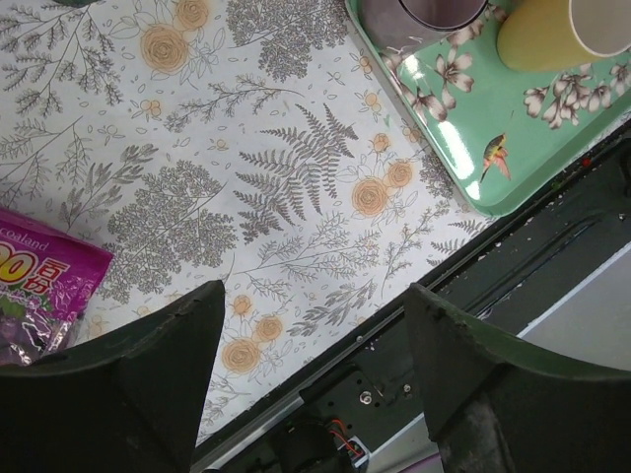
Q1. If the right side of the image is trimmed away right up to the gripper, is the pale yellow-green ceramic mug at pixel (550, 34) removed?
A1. yes

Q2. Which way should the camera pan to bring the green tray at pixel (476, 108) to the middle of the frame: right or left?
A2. right

